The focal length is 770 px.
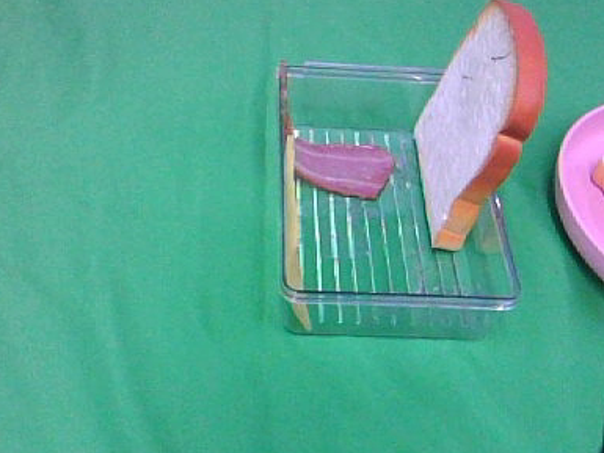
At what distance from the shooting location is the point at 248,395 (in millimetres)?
420

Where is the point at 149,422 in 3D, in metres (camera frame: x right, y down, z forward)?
(-0.080, 0.103, 0.404)

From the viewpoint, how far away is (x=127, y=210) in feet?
1.617

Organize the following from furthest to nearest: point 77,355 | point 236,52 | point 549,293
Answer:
point 236,52
point 549,293
point 77,355

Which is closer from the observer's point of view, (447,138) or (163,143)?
(447,138)

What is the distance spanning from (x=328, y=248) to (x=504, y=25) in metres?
0.168

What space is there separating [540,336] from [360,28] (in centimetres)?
30.4

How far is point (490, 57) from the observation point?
45.1 centimetres

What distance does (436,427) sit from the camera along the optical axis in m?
0.421

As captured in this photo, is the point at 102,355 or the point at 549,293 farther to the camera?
the point at 549,293

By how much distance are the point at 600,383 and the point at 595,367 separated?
0.010m

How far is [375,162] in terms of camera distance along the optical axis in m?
0.539

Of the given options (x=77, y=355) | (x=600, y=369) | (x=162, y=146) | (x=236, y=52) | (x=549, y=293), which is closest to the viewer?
(x=77, y=355)

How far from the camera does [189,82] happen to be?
1.893 ft

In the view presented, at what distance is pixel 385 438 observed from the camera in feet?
1.358

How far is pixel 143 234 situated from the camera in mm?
482

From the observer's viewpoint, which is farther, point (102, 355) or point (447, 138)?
point (447, 138)

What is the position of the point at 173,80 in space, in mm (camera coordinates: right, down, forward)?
(-96, -109, 576)

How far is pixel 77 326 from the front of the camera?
43.6cm

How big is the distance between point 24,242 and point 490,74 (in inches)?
11.53

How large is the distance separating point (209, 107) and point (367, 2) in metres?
0.193

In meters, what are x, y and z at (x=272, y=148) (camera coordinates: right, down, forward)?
(-0.021, -0.055, 0.543)

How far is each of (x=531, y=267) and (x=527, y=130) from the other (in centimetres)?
11.1
